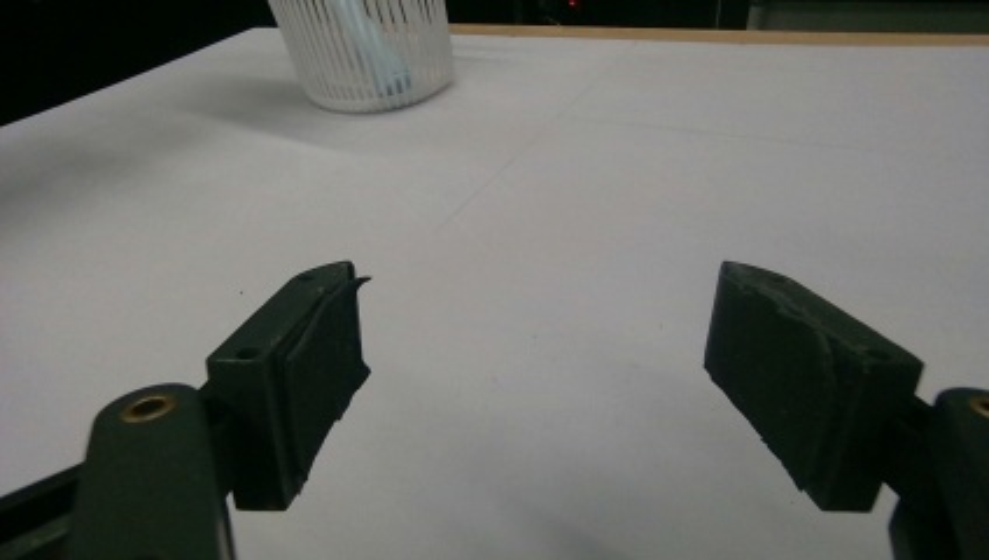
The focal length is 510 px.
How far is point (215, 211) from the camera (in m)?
0.29
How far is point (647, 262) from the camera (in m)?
0.21
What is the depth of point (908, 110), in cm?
27.0
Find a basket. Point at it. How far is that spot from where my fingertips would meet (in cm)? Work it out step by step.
Where the fingertips would meet: pixel (533, 309), depth: about 11.2 cm
Basket: pixel (365, 52), depth: about 33.6 cm
Ahead = object depth - fingertip depth = 33.6 - 11.2 = 22.4 cm
Right of the fingertips: about -9.4 cm
Down from the fingertips: about -15.8 cm
Total distance = sqrt(ahead^2 + right^2 + down^2) = sqrt(22.4^2 + (-9.4)^2 + (-15.8)^2) = 29.0 cm
